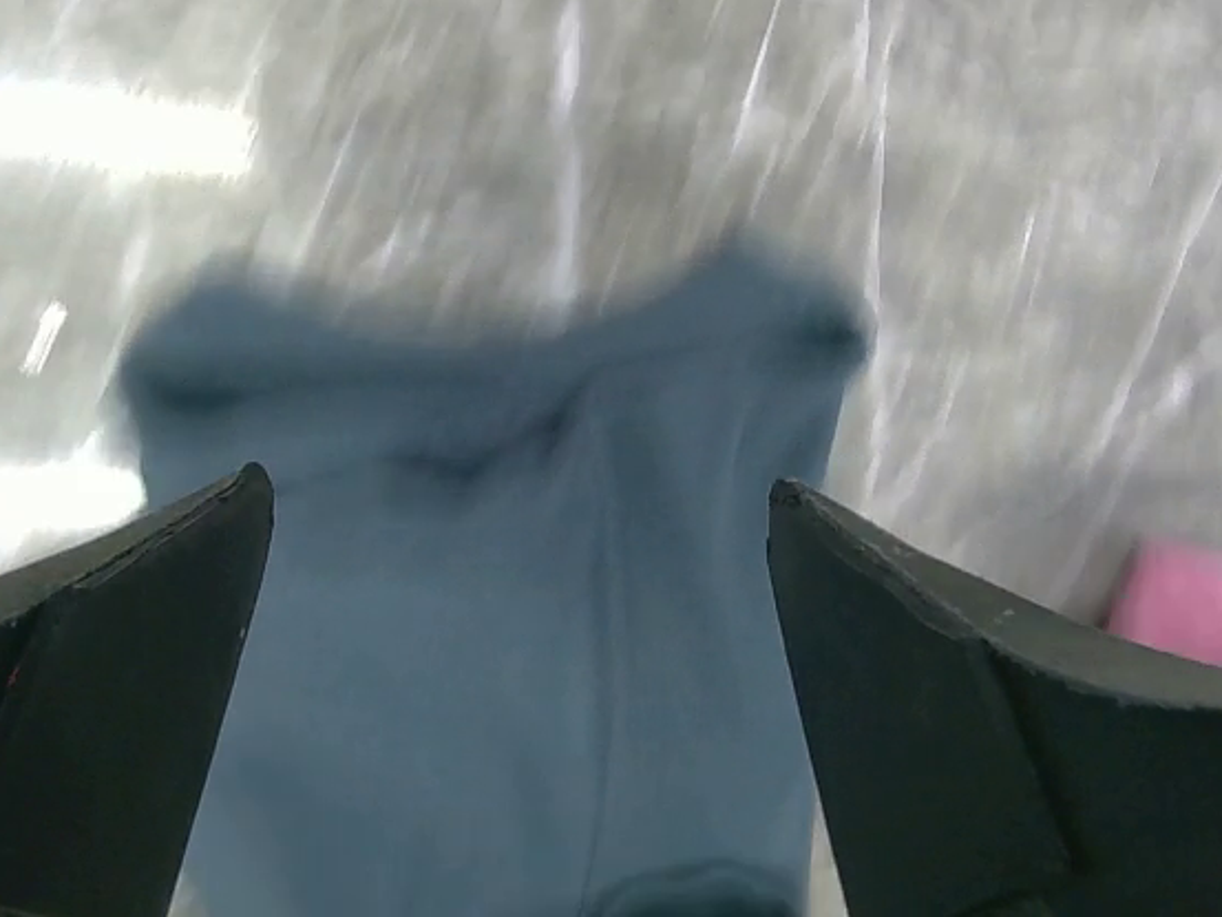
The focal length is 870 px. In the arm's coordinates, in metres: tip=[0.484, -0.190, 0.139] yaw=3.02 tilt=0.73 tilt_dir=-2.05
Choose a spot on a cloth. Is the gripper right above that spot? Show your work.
Cloth: at (513, 705)
Spot straight below the gripper: (414, 371)
Error right in the image ≈ 0.032 m
Error up in the image ≈ -0.122 m
Image right, in the arm's axes = (cos(yaw), sin(yaw)) = (cos(3.02), sin(3.02)) = (-0.993, 0.121)
Image up, in the arm's axes = (-sin(yaw), cos(yaw)) = (-0.121, -0.993)
Move = error right × image right + error up × image up = 0.032 × (-0.993, 0.121) + (-0.122) × (-0.121, -0.993) = (-0.017, 0.125) m
Target = tip + move = (0.484, -0.190) + (-0.017, 0.125) = (0.467, -0.065) m
Length of the move = √((-0.017)² + 0.125²) = 0.126 m
Lined up (within 0.02 m)? 0.126 ≥ 0.02, so no
